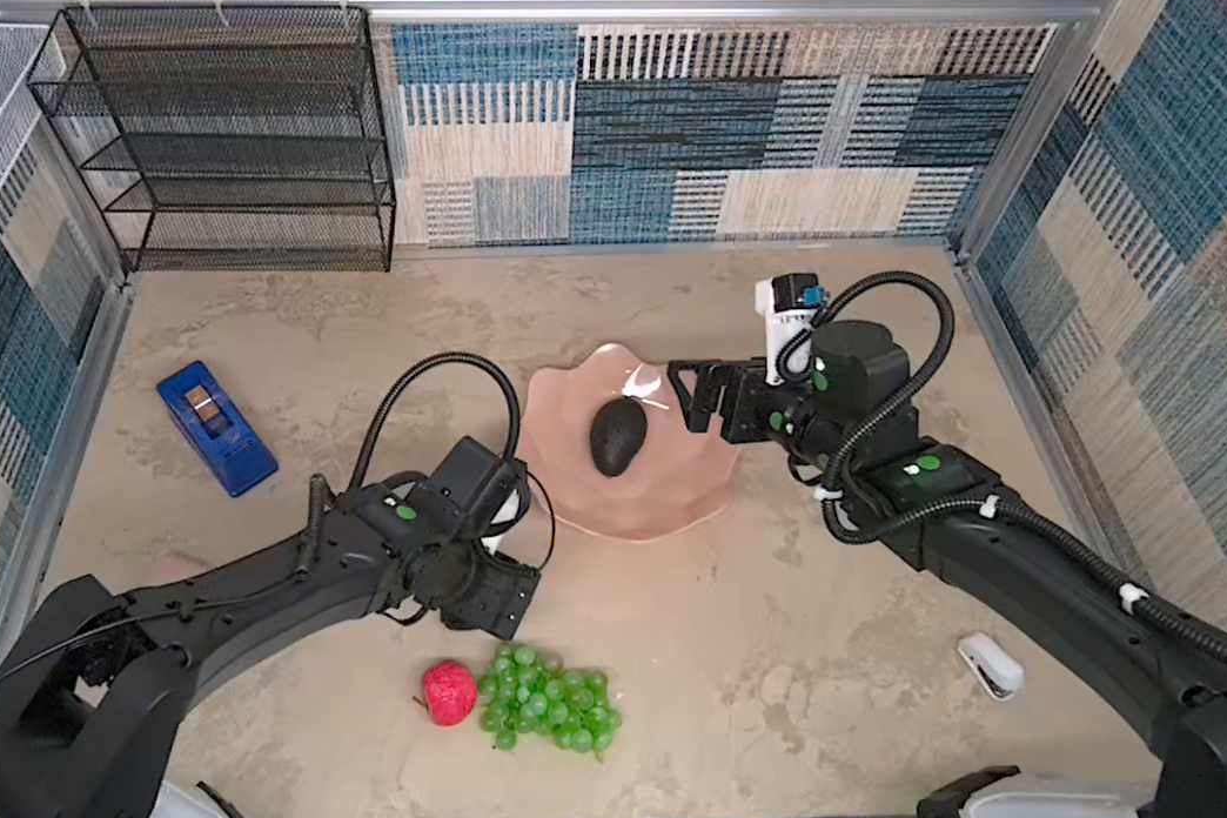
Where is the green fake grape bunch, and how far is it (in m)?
(524, 690), 0.815 m
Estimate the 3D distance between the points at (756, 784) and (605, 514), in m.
0.292
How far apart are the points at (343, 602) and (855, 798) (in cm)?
53.0
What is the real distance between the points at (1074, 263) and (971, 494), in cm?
62.2
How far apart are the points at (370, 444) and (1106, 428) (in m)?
0.827
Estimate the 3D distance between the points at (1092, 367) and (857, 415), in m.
0.568
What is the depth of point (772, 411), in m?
0.737
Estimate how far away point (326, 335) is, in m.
1.152
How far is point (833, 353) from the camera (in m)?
0.640
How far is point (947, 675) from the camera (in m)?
0.862
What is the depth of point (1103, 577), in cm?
50.9
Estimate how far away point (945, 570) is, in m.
0.586
